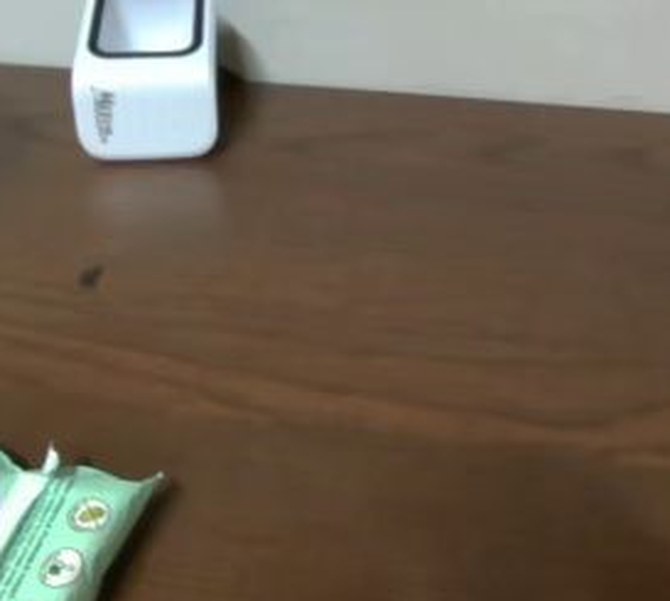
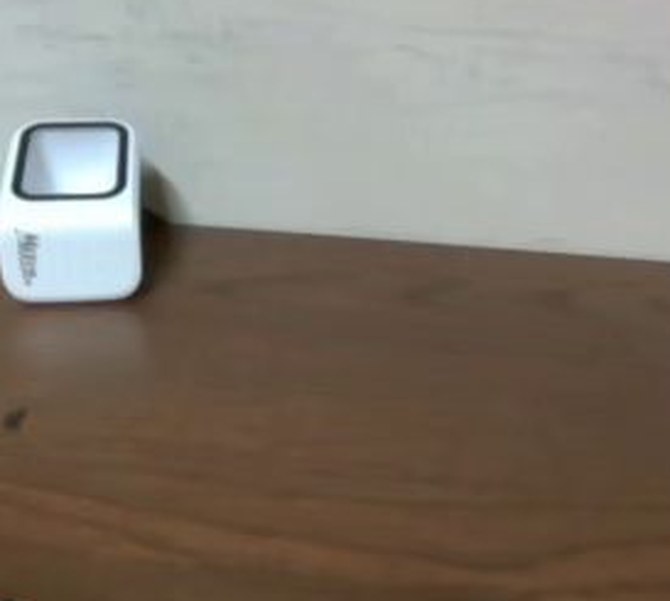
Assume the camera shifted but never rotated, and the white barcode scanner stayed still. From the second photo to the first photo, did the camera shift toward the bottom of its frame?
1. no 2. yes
2. yes
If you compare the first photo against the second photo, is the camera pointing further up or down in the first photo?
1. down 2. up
1. down
